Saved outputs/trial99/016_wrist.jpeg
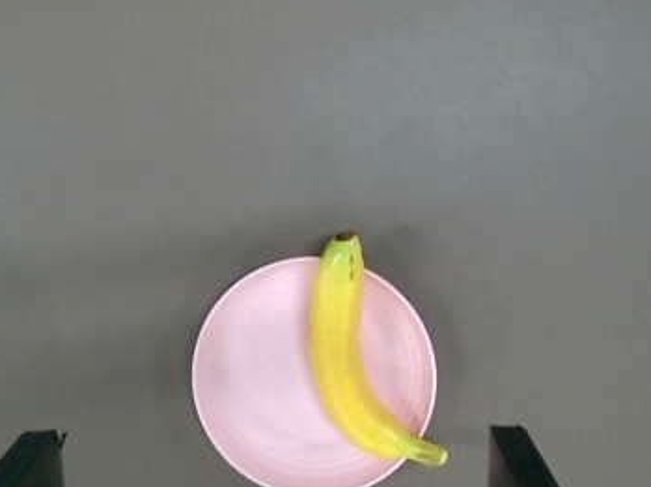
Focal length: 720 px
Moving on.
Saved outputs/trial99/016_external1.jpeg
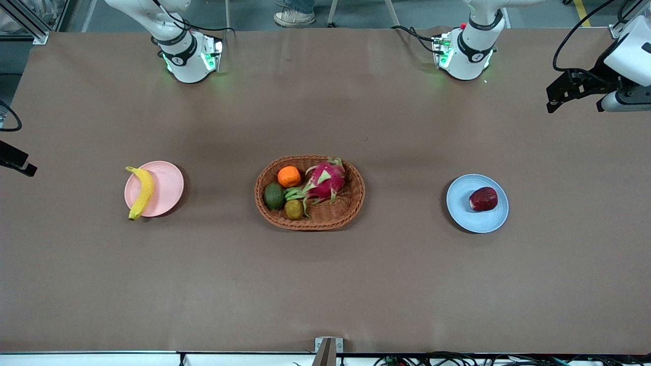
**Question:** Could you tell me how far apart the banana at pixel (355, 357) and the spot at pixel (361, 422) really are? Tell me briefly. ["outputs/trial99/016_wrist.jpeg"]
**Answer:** Approximately 0.051 metres.

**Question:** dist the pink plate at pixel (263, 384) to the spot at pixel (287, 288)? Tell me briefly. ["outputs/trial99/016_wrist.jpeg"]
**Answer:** About 0.086 metres.

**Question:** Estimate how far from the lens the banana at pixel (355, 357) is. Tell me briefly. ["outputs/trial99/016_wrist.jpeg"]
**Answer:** 0.589 metres or so.

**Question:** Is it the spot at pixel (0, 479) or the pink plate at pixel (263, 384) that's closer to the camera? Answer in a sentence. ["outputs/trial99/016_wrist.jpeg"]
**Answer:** The spot at pixel (0, 479) is nearer.

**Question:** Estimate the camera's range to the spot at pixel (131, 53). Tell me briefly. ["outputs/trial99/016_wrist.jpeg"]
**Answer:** Approximately 0.593 metres.

